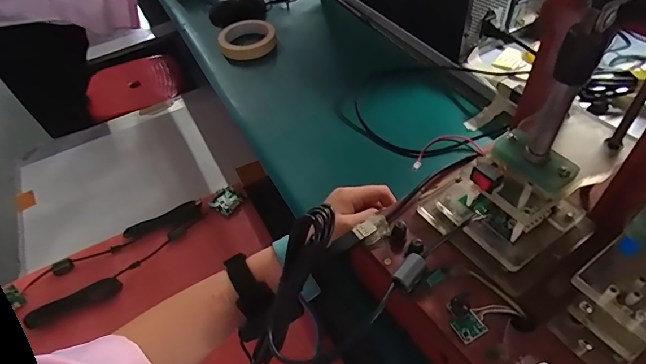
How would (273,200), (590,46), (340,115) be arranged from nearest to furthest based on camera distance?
(590,46) < (340,115) < (273,200)

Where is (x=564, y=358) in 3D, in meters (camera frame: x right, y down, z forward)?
(0.173, 0.126, 0.299)

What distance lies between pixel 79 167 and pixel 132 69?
1.176 feet

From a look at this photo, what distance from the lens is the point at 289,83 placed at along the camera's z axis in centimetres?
74.1

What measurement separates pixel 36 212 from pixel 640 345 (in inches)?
41.65

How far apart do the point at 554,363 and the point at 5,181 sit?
1.456m

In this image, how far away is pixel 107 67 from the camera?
3.841 feet

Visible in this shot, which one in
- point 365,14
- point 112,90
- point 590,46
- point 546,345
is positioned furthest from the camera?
point 112,90

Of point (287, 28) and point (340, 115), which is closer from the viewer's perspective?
point (340, 115)

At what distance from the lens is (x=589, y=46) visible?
24.9cm

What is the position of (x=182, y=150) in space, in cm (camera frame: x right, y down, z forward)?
(-31.0, -7.1, 92.1)

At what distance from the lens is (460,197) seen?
1.212 ft

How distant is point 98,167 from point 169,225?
0.956 ft

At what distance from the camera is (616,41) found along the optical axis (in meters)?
0.536

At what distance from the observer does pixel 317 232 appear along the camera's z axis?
36.0 centimetres

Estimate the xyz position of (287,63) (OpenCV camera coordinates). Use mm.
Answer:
(-61, -203, 713)

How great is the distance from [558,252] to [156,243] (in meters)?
0.643

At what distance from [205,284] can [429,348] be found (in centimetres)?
21.9

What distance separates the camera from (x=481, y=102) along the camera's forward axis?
0.592 metres

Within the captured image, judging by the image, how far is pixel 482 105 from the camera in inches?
23.29

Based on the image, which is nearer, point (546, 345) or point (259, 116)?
point (546, 345)

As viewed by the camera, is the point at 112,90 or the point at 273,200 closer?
the point at 273,200

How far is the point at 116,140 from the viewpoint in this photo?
977 millimetres
